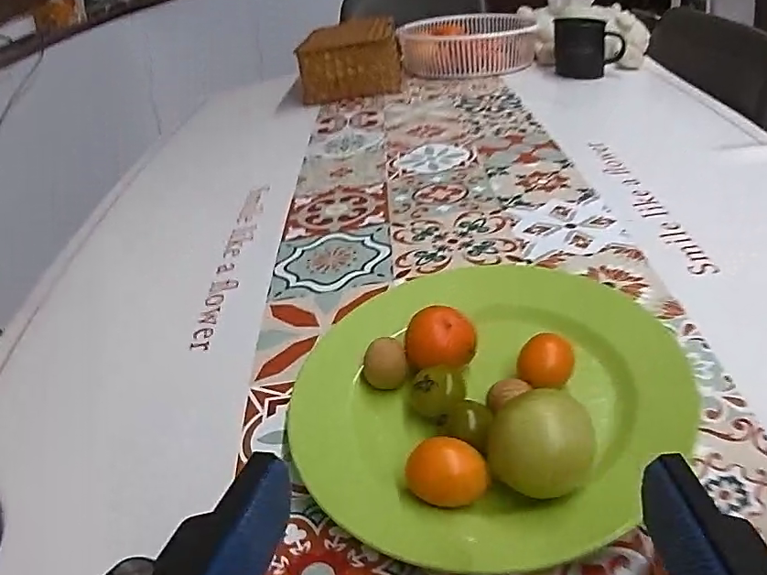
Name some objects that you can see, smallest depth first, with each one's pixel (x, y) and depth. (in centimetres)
1. green round fruit: [541, 443]; 23.2 cm
2. green round fruit: [469, 421]; 26.7 cm
3. green plate: [350, 442]; 28.3 cm
4. green round fruit: [434, 390]; 28.5 cm
5. brown wicker basket: [351, 59]; 79.9 cm
6. black mug: [579, 41]; 80.9 cm
7. white plastic basket: [464, 46]; 83.2 cm

